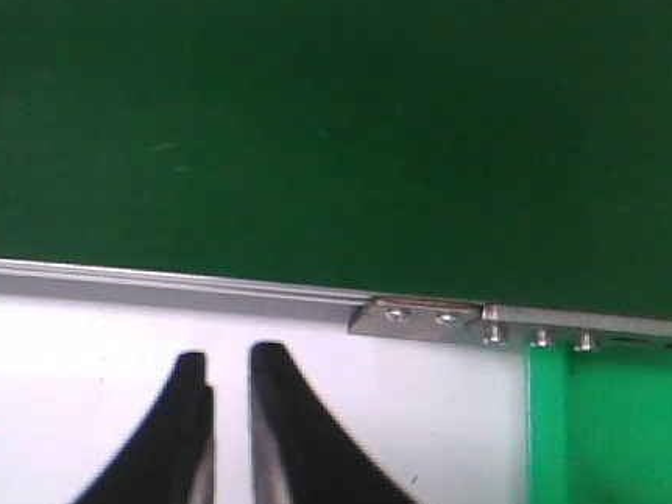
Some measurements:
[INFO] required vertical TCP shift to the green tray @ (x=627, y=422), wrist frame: 11.2 centimeters down
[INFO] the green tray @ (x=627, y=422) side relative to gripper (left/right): Right
